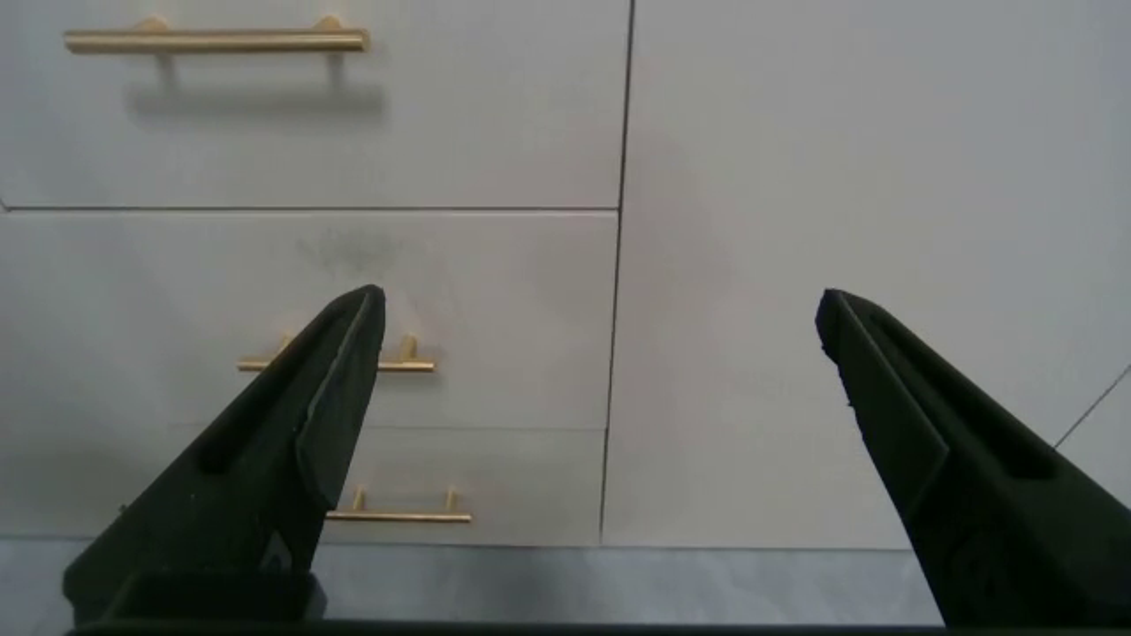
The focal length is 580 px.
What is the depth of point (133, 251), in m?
0.378
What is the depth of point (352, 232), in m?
0.367
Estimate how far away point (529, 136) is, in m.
0.322
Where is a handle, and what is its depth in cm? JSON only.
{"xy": [147, 37], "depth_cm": 26.0}
